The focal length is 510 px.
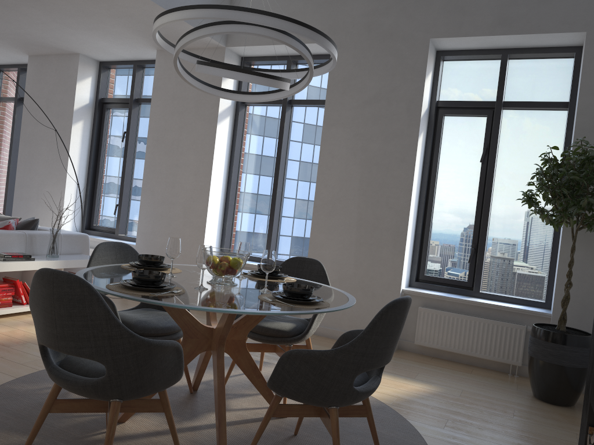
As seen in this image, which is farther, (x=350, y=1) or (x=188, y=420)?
(x=350, y=1)

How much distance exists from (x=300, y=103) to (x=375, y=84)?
1.07m

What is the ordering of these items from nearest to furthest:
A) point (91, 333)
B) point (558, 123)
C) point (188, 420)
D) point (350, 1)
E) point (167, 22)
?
1. point (91, 333)
2. point (167, 22)
3. point (188, 420)
4. point (558, 123)
5. point (350, 1)

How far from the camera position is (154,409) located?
230 cm

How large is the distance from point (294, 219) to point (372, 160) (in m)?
1.29

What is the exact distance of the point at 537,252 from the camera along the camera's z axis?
4.84 metres

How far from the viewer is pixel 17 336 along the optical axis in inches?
159

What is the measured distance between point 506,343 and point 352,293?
1465 millimetres

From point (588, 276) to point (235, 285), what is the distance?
310 cm

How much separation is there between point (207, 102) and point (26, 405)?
3960mm

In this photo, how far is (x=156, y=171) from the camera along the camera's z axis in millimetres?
6202

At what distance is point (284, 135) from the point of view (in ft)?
19.4

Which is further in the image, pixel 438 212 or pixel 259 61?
pixel 259 61

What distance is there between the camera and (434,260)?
5236mm

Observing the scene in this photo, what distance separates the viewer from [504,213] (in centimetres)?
497

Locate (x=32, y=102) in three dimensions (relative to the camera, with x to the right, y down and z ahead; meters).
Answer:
(-3.68, -1.68, 7.17)

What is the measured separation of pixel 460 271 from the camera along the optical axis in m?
5.13

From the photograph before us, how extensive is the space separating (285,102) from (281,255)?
5.80 ft

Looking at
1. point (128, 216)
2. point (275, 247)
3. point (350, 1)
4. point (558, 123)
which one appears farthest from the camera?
point (128, 216)

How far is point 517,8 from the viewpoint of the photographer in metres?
4.55

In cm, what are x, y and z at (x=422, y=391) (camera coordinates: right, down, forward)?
(93, 126, 381)

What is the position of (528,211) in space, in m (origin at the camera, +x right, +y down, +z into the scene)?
(2.20, -0.10, 4.89)

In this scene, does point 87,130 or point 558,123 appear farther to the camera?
point 87,130
